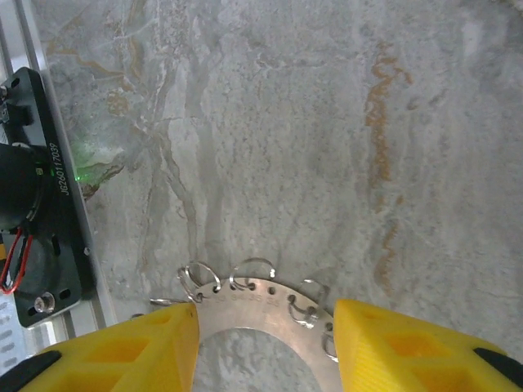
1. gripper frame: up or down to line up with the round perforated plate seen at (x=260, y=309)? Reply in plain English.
You'd move down.
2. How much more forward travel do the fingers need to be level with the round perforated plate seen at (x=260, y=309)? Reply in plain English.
That'd be 0.061 m.
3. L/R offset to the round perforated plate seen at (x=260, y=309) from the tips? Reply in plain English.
My estimate is 0.002 m left.
